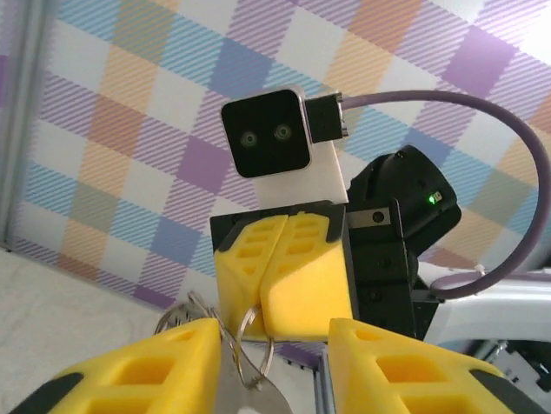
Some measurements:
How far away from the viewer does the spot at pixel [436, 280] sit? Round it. From where the picture was taken, the spot at pixel [436, 280] is about 0.29 m away.
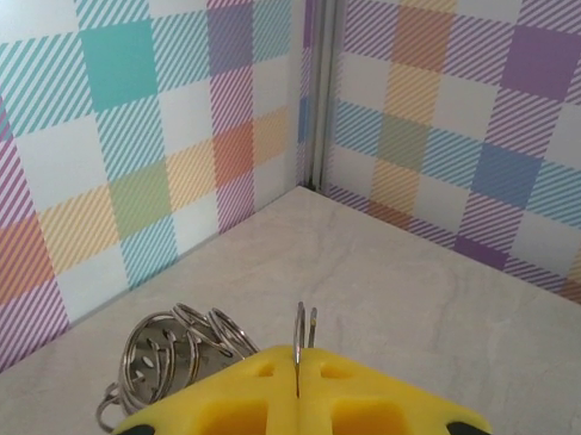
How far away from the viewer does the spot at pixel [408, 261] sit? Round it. From where the picture was taken, the spot at pixel [408, 261] is about 0.72 m away.
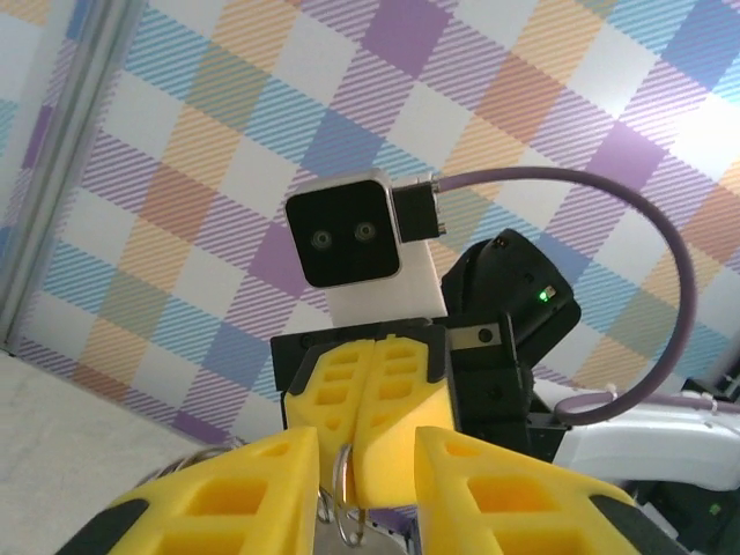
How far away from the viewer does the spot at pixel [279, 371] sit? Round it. From where the picture was taken, the spot at pixel [279, 371] is about 0.19 m away.
